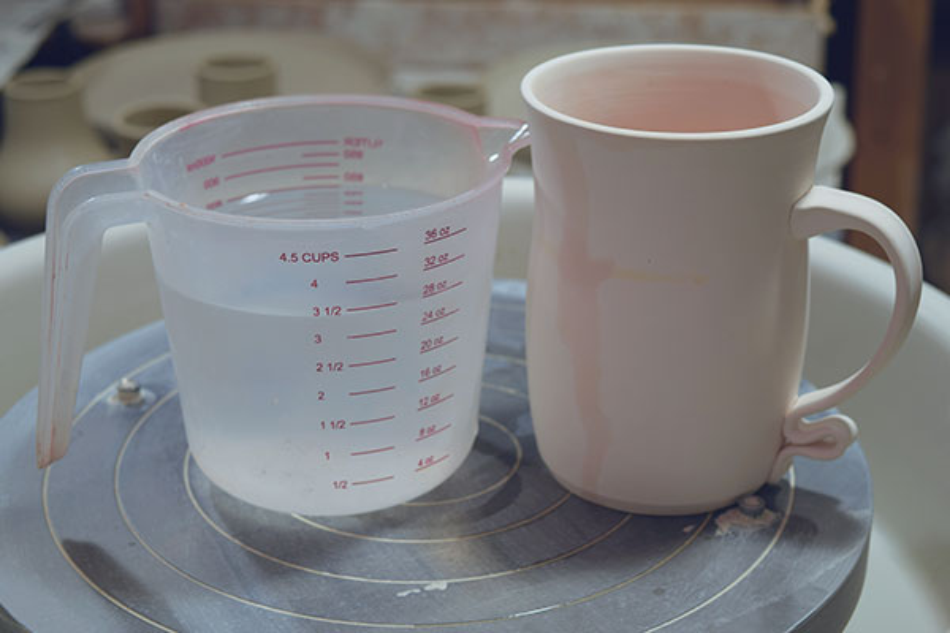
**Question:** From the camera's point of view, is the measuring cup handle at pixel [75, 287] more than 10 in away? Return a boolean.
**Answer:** true

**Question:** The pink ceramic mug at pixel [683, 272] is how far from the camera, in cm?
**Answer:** About 58.0 cm.

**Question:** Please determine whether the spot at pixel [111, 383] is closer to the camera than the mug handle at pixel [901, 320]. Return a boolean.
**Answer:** false

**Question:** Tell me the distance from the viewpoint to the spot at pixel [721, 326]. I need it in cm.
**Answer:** It's about 59.0 cm away.

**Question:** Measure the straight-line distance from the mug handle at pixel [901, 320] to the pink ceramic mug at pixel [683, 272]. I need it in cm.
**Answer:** I get 7.8 cm.

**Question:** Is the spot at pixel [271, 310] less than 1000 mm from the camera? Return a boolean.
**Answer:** true

